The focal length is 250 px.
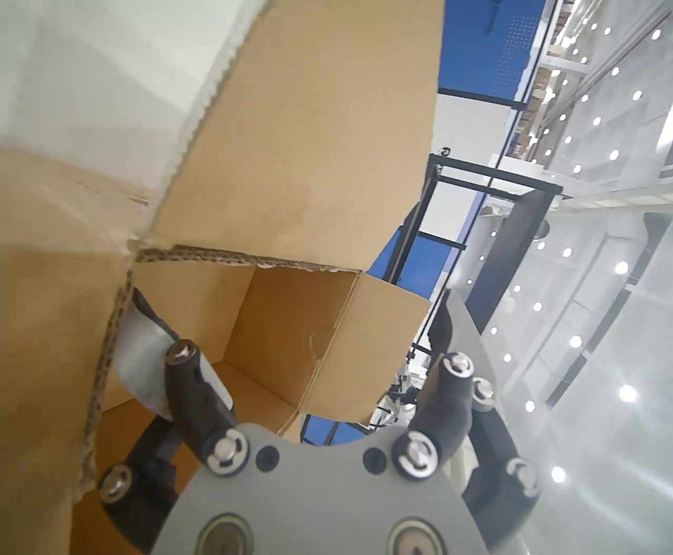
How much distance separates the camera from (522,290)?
4938mm

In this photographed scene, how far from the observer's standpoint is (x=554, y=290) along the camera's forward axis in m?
4.319

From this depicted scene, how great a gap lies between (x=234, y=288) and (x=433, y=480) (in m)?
0.314

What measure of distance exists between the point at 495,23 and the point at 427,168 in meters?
2.703

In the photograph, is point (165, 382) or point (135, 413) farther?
point (135, 413)

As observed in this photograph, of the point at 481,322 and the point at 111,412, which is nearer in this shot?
the point at 111,412

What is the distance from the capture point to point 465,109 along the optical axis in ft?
7.859

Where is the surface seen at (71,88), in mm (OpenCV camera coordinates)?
(-148, -115, 132)

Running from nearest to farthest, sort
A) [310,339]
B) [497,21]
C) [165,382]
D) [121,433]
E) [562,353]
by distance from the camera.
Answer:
[165,382]
[121,433]
[310,339]
[497,21]
[562,353]

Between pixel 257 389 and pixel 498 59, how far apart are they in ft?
10.942

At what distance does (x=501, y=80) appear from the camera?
218.5 centimetres

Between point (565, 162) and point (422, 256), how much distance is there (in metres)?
3.809

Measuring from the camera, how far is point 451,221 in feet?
8.736

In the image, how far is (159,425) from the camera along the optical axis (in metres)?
0.082

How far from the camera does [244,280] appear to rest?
1.143ft

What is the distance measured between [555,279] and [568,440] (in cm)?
268.1

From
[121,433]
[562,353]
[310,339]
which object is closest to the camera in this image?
[121,433]

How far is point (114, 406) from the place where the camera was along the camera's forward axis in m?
0.240

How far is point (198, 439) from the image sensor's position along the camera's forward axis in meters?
0.066

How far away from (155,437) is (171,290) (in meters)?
0.190

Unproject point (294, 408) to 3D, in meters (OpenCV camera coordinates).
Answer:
(-0.035, 0.159, 0.315)

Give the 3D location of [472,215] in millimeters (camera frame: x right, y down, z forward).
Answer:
(1570, -697, 2567)
